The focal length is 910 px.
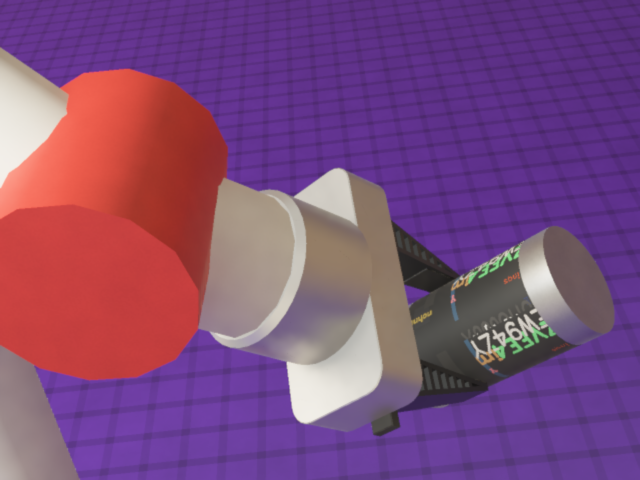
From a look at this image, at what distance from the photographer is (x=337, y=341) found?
405 mm

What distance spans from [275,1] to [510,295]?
1.41m

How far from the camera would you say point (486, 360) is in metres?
0.47

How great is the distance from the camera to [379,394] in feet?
1.30

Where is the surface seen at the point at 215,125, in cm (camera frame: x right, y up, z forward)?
(-4.4, 4.8, 38.3)

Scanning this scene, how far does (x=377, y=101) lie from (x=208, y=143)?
1.07 metres

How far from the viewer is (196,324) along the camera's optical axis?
0.33 meters

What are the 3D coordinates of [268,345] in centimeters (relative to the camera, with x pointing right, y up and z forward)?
(-2.2, -4.6, 39.3)

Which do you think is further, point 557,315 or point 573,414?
point 573,414

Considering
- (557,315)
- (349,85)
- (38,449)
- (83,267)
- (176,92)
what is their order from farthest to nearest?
(349,85)
(38,449)
(557,315)
(176,92)
(83,267)

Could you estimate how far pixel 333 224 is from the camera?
1.331ft

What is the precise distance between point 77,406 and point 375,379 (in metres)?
0.67

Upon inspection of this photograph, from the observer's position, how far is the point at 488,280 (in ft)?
1.53

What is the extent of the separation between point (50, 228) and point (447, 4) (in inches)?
57.41

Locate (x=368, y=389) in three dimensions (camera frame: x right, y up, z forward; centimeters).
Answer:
(2.1, -6.5, 39.4)

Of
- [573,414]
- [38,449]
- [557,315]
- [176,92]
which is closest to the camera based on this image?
[176,92]

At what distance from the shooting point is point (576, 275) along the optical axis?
46.0 cm

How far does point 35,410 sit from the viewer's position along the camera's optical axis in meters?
0.55

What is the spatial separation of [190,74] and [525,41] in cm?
57.1

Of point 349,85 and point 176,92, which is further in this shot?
point 349,85

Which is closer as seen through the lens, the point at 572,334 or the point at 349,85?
the point at 572,334

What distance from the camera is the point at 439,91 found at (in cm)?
142.1

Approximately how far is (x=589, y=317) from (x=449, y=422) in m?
0.49
